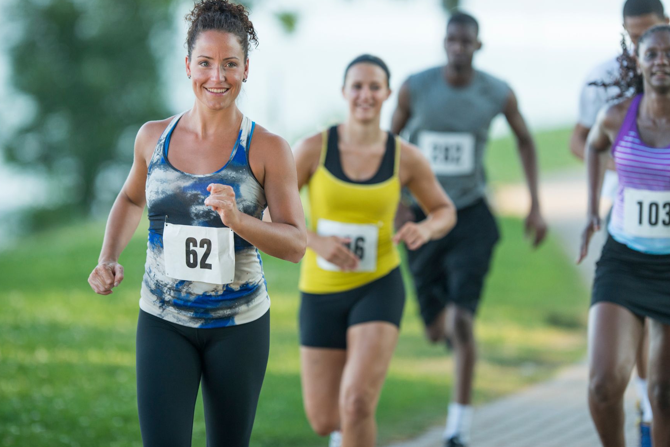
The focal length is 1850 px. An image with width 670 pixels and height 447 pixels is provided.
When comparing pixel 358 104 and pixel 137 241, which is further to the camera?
pixel 137 241

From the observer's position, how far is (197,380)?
6.89m

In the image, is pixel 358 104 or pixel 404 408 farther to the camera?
pixel 404 408

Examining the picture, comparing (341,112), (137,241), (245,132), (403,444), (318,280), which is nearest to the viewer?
(245,132)

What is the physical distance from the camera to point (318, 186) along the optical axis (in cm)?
993

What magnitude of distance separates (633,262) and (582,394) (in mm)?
7513

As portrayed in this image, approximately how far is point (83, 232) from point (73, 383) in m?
22.1

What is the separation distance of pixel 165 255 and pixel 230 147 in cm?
46

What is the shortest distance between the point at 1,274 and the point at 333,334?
50.4ft

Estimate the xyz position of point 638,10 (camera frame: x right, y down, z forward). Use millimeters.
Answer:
(1649, -1153, 10054)

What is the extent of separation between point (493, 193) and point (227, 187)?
35760 mm

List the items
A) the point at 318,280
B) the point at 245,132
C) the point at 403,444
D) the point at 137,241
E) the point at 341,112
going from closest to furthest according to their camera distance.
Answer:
1. the point at 245,132
2. the point at 318,280
3. the point at 403,444
4. the point at 137,241
5. the point at 341,112

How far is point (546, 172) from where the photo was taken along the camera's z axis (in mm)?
60306

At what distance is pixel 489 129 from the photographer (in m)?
13.3

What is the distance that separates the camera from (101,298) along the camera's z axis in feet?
69.5

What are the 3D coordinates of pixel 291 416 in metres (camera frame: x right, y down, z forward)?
(-0.32, 1.43, 13.69)

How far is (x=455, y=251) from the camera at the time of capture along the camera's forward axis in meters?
13.2

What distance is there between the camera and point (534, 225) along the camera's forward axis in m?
13.4

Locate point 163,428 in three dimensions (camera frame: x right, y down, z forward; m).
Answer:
(-0.61, 0.73, 6.64)

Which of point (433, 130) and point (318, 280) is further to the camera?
point (433, 130)

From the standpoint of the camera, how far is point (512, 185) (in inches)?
2110

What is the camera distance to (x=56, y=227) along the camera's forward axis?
59.6m

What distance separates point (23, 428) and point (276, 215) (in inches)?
215
